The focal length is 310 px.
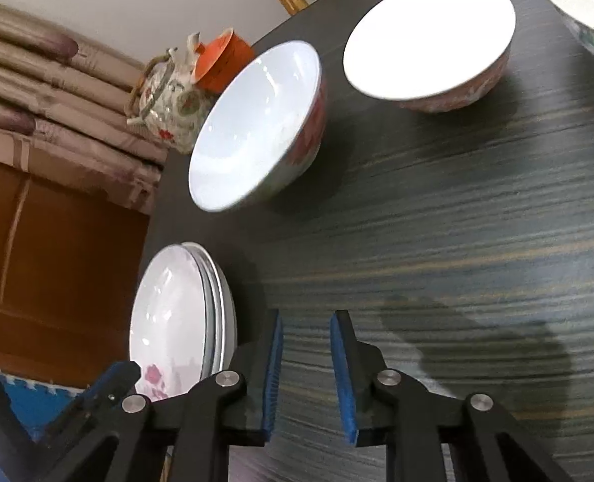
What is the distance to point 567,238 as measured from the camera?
10.2 centimetres

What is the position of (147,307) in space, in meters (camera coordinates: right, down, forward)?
(-0.165, 0.074, 0.306)

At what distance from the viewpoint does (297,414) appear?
0.578ft

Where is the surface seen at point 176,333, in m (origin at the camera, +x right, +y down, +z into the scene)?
(-0.120, 0.092, 0.283)

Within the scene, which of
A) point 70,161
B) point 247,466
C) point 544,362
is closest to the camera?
point 544,362

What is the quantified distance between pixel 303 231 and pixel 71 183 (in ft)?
2.75

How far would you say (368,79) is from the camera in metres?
0.16

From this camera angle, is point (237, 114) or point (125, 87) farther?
point (125, 87)

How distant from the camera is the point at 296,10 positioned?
0.41 m

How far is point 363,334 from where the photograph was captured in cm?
16.5

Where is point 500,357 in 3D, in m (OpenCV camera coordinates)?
(0.092, 0.054, 0.111)

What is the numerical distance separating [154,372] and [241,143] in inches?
9.77

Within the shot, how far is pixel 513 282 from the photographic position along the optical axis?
0.12 metres

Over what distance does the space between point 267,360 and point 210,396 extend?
2.2 cm

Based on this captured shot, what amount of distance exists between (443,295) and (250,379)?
10.6 centimetres

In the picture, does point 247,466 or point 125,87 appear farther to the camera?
point 125,87

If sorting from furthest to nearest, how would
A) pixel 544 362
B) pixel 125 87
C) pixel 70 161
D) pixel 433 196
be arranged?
pixel 125 87
pixel 70 161
pixel 433 196
pixel 544 362

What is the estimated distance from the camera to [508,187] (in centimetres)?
12.9

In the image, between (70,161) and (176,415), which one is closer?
(176,415)

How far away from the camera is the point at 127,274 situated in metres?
0.89

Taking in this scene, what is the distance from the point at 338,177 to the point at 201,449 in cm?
19.0

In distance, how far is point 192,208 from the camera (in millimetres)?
366

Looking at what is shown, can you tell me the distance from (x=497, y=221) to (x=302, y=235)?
13.2 centimetres
